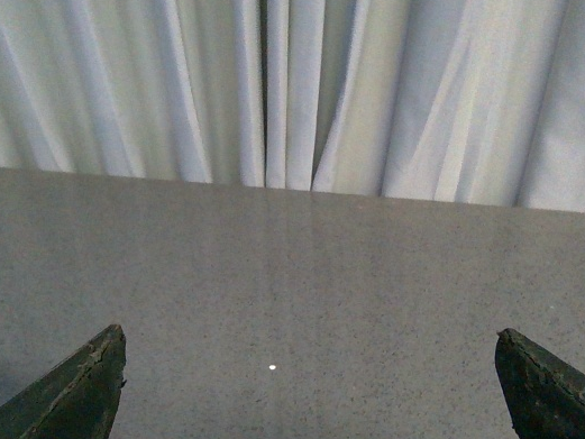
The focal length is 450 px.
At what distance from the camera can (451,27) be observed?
505 millimetres

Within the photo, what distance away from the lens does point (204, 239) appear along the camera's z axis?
1.864 ft

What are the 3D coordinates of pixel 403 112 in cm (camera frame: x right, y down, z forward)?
(14.3, -13.7, 58.8)

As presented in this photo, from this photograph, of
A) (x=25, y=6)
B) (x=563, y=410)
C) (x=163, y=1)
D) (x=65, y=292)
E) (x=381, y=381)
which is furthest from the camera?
(x=25, y=6)

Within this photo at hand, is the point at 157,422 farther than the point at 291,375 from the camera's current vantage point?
No

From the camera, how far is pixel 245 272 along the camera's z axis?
50.7 cm

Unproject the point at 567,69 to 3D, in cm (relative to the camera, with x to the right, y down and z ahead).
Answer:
(31.6, -17.3, 53.1)

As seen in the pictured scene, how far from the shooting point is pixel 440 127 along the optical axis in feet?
1.890

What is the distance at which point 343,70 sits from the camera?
0.573m

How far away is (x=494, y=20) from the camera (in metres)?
0.510

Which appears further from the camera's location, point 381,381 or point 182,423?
point 381,381

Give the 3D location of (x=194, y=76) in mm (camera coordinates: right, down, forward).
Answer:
(-138, -201, 634)

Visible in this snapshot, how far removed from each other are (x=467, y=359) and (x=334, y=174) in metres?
0.344

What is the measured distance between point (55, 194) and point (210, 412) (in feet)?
1.634

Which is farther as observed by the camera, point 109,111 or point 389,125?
point 109,111

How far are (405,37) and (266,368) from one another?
1.371 feet

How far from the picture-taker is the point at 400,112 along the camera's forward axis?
593mm

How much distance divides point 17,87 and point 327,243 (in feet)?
1.811

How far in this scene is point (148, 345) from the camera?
1.334 feet

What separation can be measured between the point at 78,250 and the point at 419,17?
1.624 feet

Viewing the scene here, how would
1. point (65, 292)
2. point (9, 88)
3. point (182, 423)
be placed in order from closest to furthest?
point (182, 423) → point (65, 292) → point (9, 88)

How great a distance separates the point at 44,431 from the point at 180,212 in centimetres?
58.1

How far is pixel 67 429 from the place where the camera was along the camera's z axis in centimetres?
7.3
